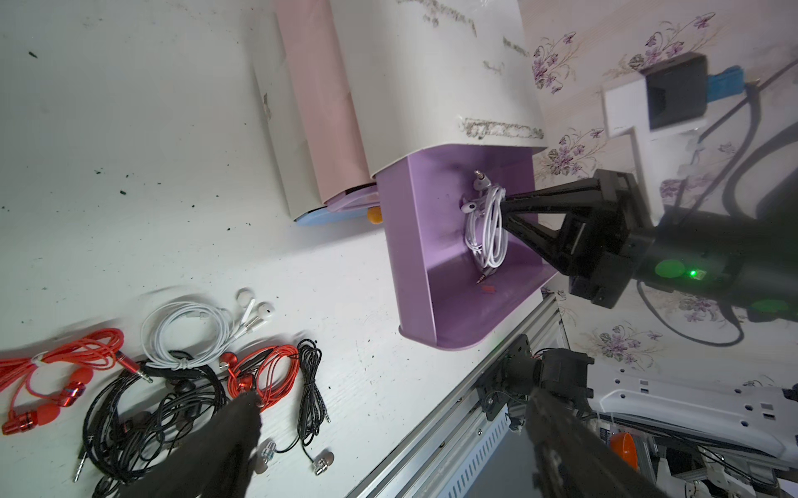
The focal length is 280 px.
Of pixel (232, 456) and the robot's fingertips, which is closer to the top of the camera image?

the robot's fingertips

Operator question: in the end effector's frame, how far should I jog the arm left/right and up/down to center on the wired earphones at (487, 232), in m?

right 0.10 meters and down 0.03 meters

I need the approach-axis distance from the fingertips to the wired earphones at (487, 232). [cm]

20 centimeters

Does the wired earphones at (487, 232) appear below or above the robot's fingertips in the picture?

above

